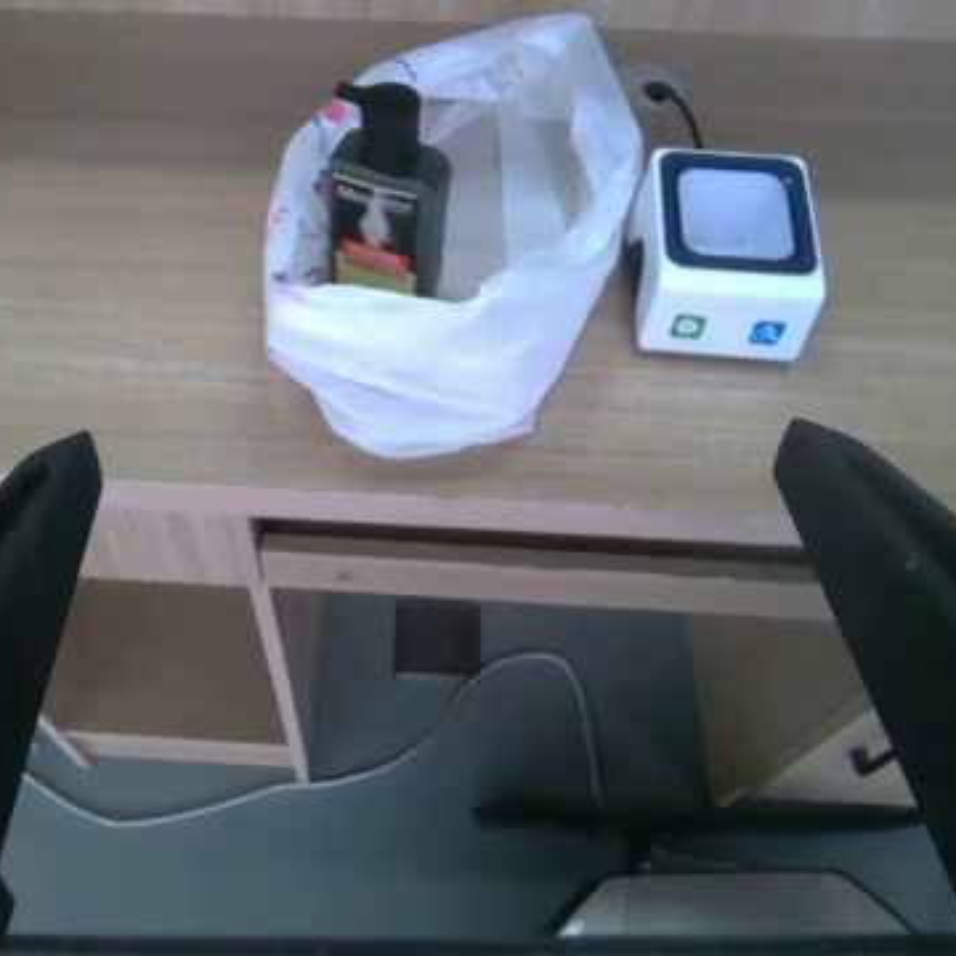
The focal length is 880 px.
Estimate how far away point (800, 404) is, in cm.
51.7
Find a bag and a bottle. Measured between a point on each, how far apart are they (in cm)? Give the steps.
Bag: pixel (426, 373), depth ≈ 44.2 cm
Bottle: pixel (391, 173), depth ≈ 46.7 cm
Offset in the image plane ≈ 11.1 cm
Depth offset = 46.7 - 44.2 = 2.5 cm
Straight-line distance = √(offset in the image plane² + depth offset²) = √(11.1² + 2.5²) = 11.4 cm
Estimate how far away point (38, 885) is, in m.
1.027
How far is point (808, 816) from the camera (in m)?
1.072
